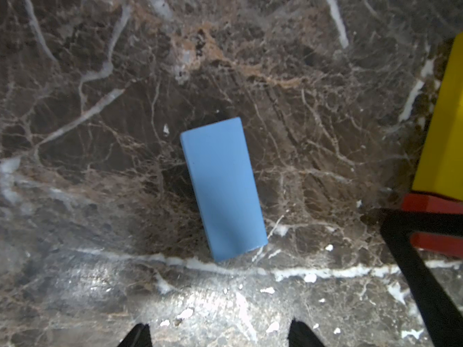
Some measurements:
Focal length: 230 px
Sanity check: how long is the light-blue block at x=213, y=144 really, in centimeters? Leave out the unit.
6.0
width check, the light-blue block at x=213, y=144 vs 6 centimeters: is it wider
nope
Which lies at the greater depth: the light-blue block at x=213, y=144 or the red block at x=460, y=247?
red block
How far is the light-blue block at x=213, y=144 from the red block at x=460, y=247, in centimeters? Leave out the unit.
16.1
